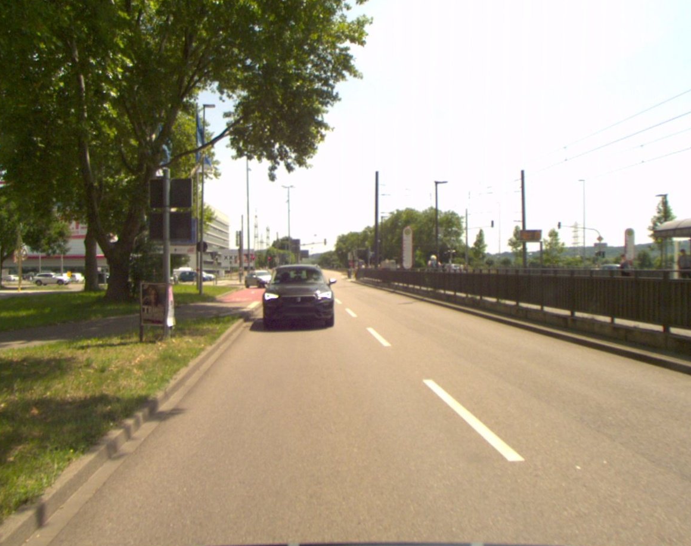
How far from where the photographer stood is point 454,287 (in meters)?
20.1

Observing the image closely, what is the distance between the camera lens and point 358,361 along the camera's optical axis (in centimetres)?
964

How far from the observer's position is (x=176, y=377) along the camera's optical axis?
25.0 feet

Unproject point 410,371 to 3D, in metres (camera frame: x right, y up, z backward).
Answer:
(0.96, -1.54, -8.68)

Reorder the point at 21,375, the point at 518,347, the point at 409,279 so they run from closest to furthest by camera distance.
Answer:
the point at 21,375 → the point at 518,347 → the point at 409,279

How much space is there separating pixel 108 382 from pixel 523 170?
4235 centimetres

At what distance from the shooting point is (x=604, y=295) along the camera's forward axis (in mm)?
10375

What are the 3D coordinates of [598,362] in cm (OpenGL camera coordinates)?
(402, -144, -923)

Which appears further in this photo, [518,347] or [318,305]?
[318,305]

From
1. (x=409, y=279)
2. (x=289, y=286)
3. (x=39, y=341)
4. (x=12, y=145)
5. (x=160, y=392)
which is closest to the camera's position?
(x=160, y=392)

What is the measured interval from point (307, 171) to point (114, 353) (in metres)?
13.7

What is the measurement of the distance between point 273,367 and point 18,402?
12.9 feet

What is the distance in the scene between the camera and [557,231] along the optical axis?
81.3 metres

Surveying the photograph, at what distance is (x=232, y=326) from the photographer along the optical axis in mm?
14001

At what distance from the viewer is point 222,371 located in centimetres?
877

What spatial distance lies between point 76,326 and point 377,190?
103 feet

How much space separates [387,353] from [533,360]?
2.54 metres

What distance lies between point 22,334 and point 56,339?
6.34 ft

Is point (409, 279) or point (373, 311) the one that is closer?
point (373, 311)

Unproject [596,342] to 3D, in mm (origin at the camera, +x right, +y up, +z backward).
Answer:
(4487, -1255, -10386)

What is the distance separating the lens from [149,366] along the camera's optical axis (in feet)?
27.1

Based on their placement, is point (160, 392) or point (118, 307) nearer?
point (160, 392)

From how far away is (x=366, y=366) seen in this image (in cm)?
916
